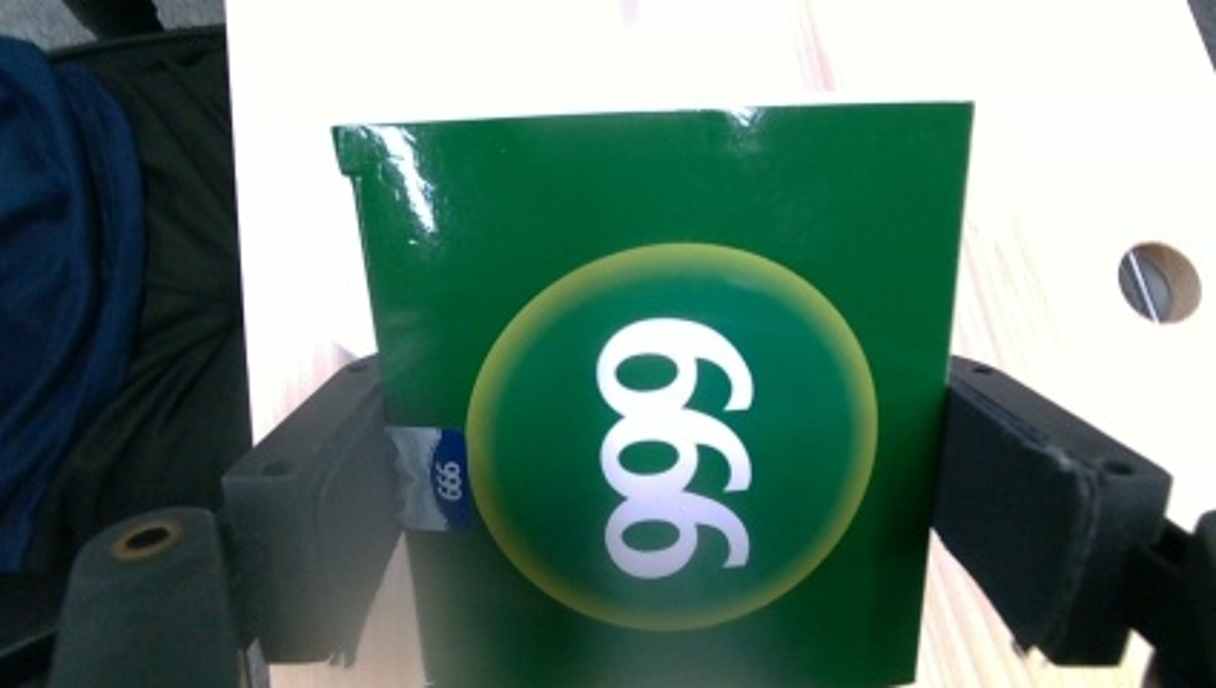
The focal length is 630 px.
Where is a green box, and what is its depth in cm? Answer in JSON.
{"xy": [661, 279], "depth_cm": 7.6}
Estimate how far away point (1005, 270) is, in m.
0.35
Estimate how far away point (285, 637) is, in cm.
6.8
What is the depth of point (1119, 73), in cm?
38.0
